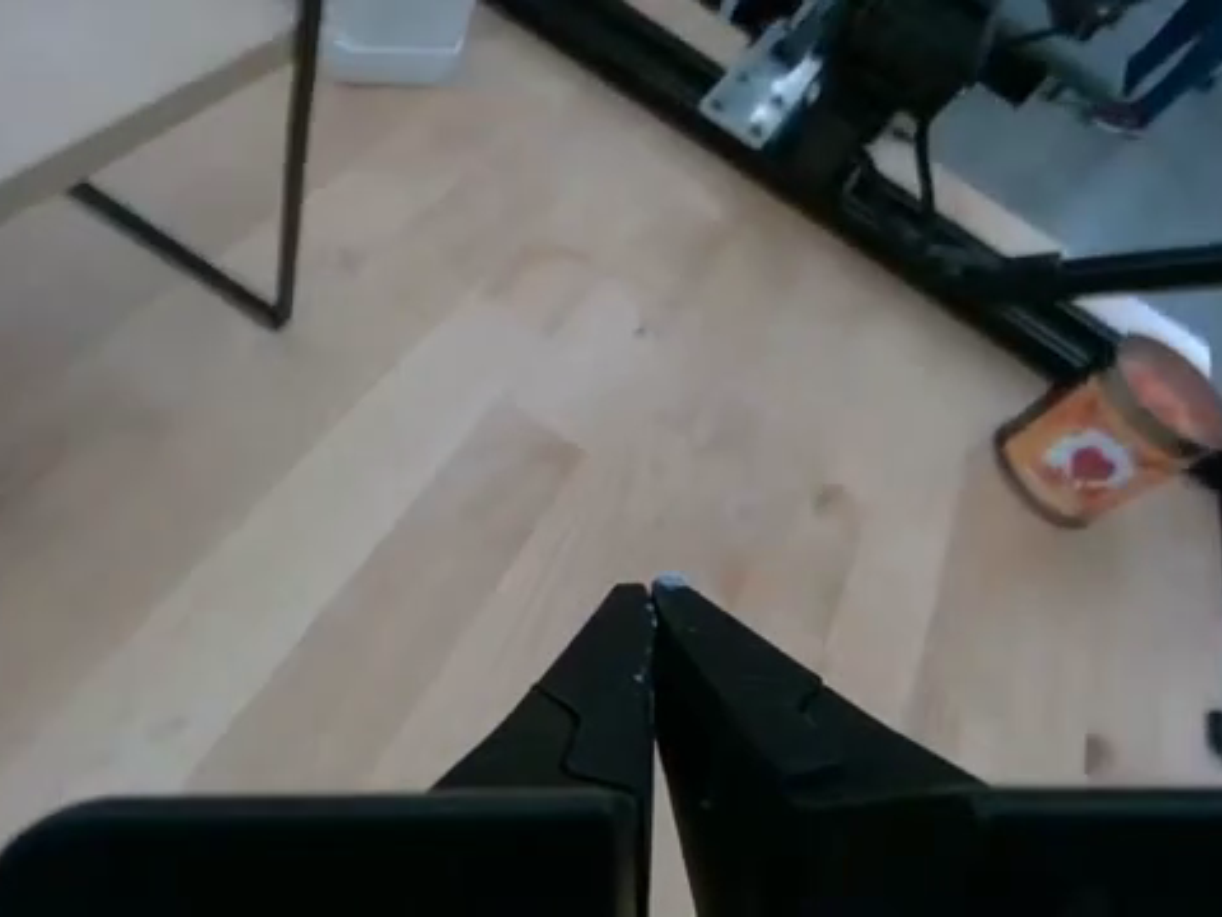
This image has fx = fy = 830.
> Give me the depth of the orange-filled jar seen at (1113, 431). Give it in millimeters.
It's roughly 436 mm from the lens.
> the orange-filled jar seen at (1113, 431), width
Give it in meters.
That'd be about 0.068 m.
